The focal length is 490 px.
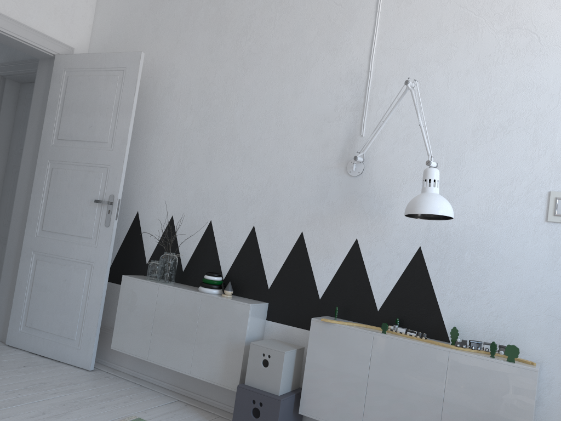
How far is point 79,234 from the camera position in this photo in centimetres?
319

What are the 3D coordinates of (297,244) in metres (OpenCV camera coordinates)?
(0.09, 0.16, 2.62)

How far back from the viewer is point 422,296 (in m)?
2.26

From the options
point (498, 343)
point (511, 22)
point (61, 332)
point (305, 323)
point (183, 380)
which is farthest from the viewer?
point (61, 332)

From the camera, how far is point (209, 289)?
2.71 metres

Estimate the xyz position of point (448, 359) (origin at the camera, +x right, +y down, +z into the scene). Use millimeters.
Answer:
(692, 599, 2002)

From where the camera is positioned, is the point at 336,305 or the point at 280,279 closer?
the point at 336,305

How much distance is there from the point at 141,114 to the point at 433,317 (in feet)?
7.64

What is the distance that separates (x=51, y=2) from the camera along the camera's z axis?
11.3 ft

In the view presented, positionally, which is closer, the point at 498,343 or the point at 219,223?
the point at 498,343

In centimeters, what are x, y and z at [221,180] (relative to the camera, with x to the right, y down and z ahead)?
(-36, -20, 294)

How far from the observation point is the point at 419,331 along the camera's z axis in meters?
2.24

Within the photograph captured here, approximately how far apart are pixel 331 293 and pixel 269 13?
169 centimetres

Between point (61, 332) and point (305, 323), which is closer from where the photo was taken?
point (305, 323)

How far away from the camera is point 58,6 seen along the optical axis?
3.51 metres

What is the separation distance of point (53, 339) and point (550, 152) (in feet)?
10.0

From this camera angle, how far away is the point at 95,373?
118 inches

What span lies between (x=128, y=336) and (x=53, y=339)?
629mm

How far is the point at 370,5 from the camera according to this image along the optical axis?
101 inches

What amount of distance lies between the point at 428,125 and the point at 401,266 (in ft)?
2.26

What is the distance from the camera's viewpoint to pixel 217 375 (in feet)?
8.43

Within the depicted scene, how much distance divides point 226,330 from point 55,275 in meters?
1.40

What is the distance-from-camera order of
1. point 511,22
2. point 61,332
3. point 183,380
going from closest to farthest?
point 511,22 < point 183,380 < point 61,332
